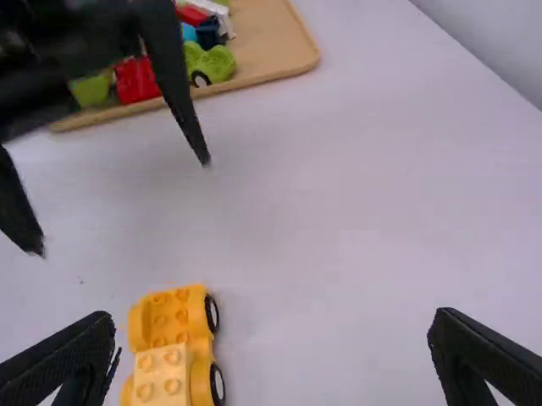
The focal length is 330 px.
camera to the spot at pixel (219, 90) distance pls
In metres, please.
0.417 metres
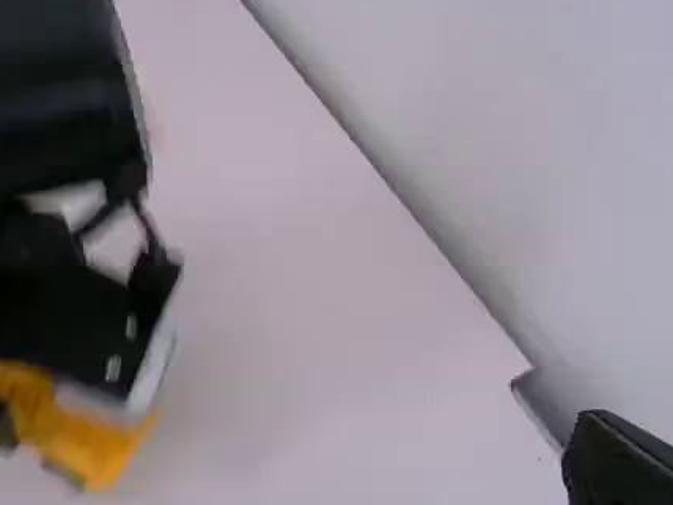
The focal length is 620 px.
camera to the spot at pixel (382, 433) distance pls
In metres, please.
0.445 metres
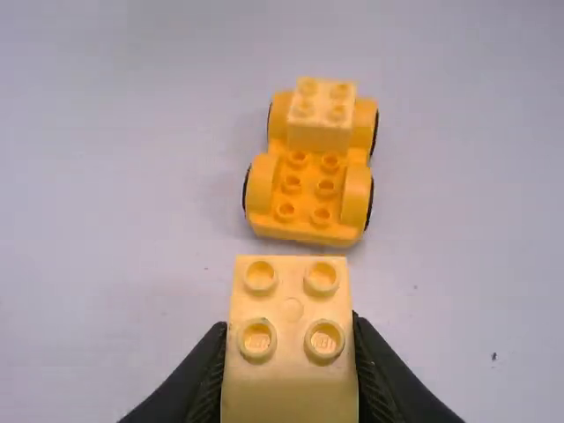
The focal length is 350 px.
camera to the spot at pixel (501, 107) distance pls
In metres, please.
0.223 metres
